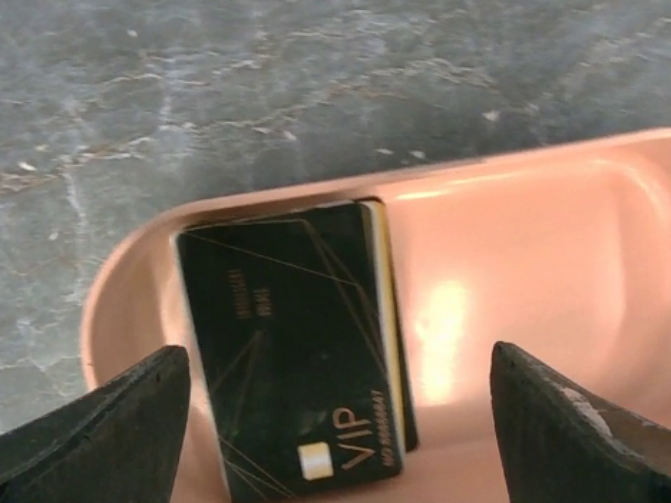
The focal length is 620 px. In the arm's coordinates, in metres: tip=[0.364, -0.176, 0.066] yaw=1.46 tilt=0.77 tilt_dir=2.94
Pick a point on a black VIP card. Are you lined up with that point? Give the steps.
Black VIP card: pixel (287, 274)
Spot straight below the gripper: (328, 333)
Gap right in the image ~ -0.011 m
Gap up in the image ~ 0.018 m
Image right, in the arm's axes = (cos(yaw), sin(yaw)) = (cos(1.46), sin(1.46)) = (0.111, 0.994)
Image up, in the arm's axes = (-sin(yaw), cos(yaw)) = (-0.994, 0.111)
Move = gap right * image right + gap up * image up = -0.011 * (0.111, 0.994) + 0.018 * (-0.994, 0.111) = (-0.019, -0.009) m
New position = tip + move = (0.364, -0.176) + (-0.019, -0.009) = (0.345, -0.185) m
Length of the move = sqrt((-0.019)**2 + (-0.009)**2) = 0.021 m
Lined up (within 0.02 m)? 0.021 >= 0.02, so no
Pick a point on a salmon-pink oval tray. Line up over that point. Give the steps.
Salmon-pink oval tray: pixel (595, 251)
Spot straight below the gripper: (328, 333)
Gap right in the image ~ 0.090 m
Gap up in the image ~ 0.021 m
Image right, in the arm's axes = (cos(yaw), sin(yaw)) = (cos(1.46), sin(1.46)) = (0.111, 0.994)
Image up, in the arm's axes = (-sin(yaw), cos(yaw)) = (-0.994, 0.111)
Move = gap right * image right + gap up * image up = 0.090 * (0.111, 0.994) + 0.021 * (-0.994, 0.111) = (-0.011, 0.092) m
New position = tip + move = (0.364, -0.176) + (-0.011, 0.092) = (0.353, -0.084) m
Length of the move = sqrt((-0.011)**2 + 0.092**2) = 0.093 m
Already lined up (within 0.02 m)? 0.093 >= 0.02, so no
